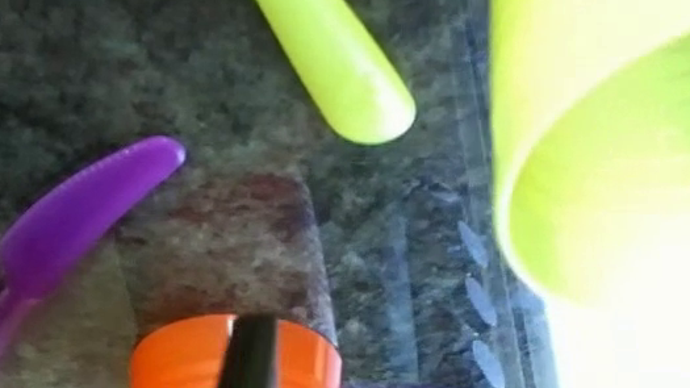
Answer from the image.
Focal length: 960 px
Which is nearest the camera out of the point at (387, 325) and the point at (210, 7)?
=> The point at (210, 7).
